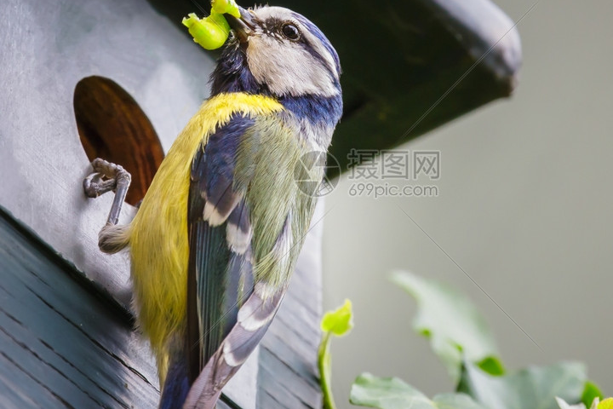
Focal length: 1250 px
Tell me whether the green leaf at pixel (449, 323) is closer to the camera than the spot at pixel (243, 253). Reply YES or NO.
NO
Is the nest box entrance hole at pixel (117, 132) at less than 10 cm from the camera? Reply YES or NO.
NO
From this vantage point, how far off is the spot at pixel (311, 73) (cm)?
Roughly 26.6 cm
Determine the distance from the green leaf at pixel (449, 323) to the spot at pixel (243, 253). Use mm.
Roughly 80 mm
